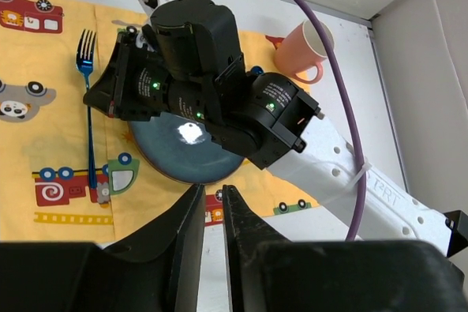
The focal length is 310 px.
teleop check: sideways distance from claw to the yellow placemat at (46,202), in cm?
I'd say 21.8 centimetres to the left.
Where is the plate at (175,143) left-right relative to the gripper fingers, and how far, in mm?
68 millimetres to the left or so.
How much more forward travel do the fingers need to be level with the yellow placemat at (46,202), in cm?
It's 11.8 centimetres.
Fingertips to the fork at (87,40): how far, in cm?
My estimate: 40.5 centimetres.
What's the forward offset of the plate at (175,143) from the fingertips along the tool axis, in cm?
23.3 centimetres from the fingertips.
